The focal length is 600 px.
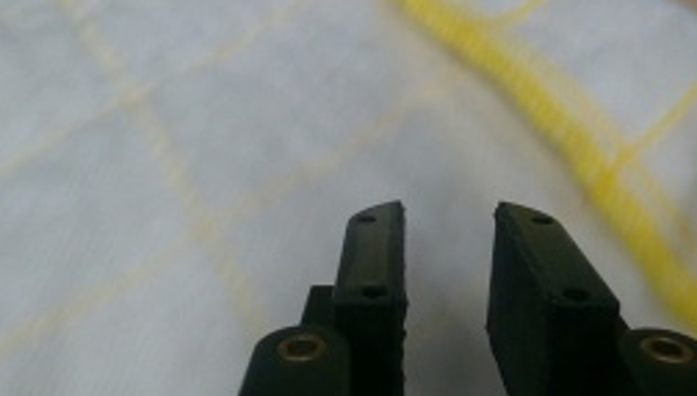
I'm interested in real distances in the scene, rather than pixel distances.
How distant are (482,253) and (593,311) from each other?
60 mm

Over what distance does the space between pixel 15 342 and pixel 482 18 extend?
13.9cm

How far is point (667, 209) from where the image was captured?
0.438 ft

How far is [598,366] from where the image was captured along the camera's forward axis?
71 mm

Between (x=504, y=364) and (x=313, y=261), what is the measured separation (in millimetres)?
53

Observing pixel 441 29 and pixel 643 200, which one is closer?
pixel 643 200

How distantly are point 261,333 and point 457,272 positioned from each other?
4.3 centimetres

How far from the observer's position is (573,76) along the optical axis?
15.6 cm

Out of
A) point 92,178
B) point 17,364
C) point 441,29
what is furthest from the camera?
point 441,29

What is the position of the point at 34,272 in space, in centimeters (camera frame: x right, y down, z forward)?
(-6.8, 1.6, 13.4)

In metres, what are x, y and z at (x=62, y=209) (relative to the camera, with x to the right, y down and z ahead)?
(-0.065, 0.003, 0.143)

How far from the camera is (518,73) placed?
15.7 centimetres

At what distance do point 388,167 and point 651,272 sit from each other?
6.3cm

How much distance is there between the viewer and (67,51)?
0.553 ft

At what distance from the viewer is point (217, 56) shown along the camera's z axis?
0.17 m

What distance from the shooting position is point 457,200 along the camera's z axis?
0.452ft

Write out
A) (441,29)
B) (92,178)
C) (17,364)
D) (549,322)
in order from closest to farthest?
(549,322)
(17,364)
(92,178)
(441,29)

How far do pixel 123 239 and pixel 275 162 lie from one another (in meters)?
0.04

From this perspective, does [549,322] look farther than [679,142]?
No

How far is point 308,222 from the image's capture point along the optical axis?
0.14 m

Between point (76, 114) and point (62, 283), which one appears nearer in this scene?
point (62, 283)

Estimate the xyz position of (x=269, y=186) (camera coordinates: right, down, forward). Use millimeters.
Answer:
(-18, -2, 142)

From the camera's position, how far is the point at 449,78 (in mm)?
157
